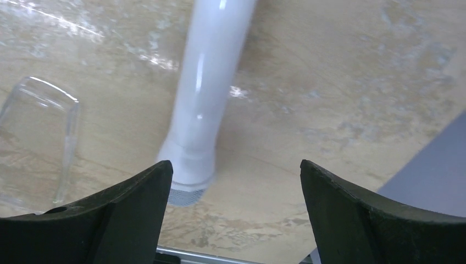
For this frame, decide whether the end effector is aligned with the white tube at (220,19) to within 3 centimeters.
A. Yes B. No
B
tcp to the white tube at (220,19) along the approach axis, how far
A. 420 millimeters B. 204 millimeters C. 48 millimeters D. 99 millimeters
C
